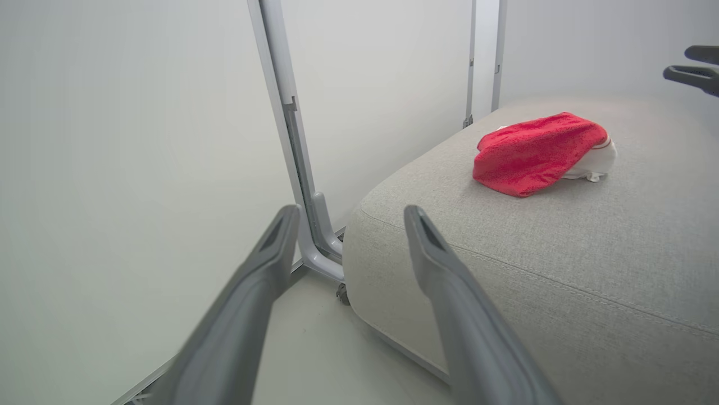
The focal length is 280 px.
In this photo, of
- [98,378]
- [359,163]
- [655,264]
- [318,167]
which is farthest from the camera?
[359,163]

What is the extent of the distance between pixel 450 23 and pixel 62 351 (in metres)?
1.494

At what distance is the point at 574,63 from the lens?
1.063 metres

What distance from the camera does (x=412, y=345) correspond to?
1.453 ft

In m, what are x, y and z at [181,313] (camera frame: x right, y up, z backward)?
(-0.363, -0.246, -0.543)

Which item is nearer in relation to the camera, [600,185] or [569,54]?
[600,185]

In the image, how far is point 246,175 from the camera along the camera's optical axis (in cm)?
59.5

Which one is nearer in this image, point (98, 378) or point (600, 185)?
point (600, 185)

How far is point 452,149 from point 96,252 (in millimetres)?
670

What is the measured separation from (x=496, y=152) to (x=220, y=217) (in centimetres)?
52.9

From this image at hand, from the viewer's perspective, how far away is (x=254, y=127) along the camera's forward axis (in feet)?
1.928

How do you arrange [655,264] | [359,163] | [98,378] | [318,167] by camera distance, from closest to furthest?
1. [655,264]
2. [98,378]
3. [318,167]
4. [359,163]

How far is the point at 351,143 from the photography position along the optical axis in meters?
0.837

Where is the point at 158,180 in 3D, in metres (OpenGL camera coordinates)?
(-0.352, 0.020, -0.468)

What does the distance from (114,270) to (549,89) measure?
61.42 inches

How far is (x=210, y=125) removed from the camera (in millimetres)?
517

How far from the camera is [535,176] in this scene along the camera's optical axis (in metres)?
0.373

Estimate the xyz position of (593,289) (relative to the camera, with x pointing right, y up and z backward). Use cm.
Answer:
(23.3, -9.7, -26.4)

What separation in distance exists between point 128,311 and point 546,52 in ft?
5.246

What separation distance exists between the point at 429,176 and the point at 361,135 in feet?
1.373

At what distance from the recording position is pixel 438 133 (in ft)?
4.202

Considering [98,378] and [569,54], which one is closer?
[98,378]

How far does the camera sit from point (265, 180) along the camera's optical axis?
2.085ft
